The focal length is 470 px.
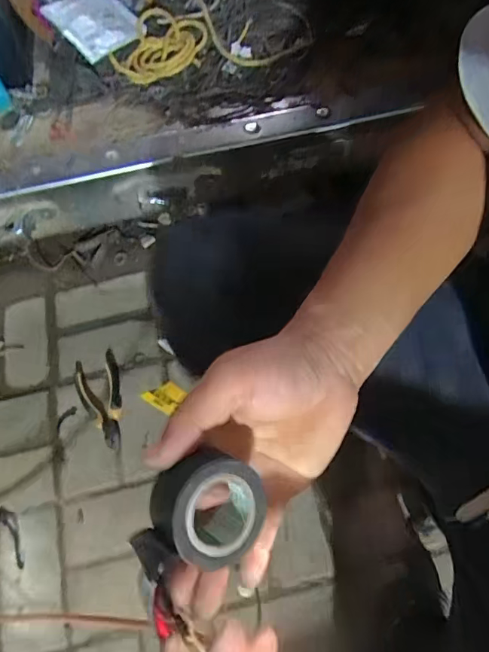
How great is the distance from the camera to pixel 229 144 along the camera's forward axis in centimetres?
62.4

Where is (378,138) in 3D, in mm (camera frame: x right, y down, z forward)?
(194, -270, 675)

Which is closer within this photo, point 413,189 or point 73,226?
point 413,189

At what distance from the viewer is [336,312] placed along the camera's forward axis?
10.59 inches

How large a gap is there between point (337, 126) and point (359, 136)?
4.2 centimetres

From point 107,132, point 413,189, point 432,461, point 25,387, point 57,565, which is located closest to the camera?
point 413,189

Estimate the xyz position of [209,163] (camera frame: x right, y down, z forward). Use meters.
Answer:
(-0.048, -0.222, 0.638)

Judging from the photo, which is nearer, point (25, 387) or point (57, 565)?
point (57, 565)

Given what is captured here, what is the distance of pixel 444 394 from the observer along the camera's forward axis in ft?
1.206

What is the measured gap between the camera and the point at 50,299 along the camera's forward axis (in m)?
0.892

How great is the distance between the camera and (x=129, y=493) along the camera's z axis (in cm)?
73.7

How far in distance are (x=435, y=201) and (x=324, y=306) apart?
0.108 meters

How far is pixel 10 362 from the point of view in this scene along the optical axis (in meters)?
0.829

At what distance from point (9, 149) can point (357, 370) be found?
0.587 m

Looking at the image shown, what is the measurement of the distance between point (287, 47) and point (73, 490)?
2.416ft

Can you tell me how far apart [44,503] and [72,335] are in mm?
289

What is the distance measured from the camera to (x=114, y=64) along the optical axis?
67.5cm

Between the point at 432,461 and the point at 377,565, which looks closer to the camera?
the point at 432,461

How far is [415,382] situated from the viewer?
1.205ft

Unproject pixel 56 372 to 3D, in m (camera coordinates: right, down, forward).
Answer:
(-0.334, 0.083, 0.832)

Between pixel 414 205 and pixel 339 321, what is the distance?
98mm

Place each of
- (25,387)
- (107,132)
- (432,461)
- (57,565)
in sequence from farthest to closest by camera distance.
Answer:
1. (25,387)
2. (57,565)
3. (107,132)
4. (432,461)

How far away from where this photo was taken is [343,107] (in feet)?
2.090
